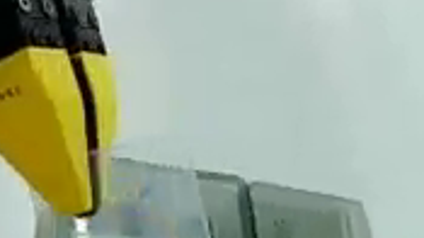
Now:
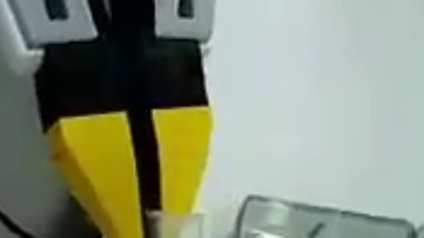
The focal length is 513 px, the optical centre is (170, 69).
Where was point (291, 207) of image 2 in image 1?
[119, 162]
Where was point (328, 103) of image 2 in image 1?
[146, 65]
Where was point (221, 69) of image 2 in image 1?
hidden
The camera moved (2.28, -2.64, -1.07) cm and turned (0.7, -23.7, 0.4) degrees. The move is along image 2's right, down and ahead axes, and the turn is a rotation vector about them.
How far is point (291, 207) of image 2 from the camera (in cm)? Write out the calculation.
Same point in image 1: (119, 162)
Lens distortion: too large to triangulate
Depth by eye ≈ 29.9 cm
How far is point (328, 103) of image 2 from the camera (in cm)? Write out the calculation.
Same point in image 1: (146, 65)
Lens distortion: too large to triangulate
Depth by eye ≈ 40.9 cm
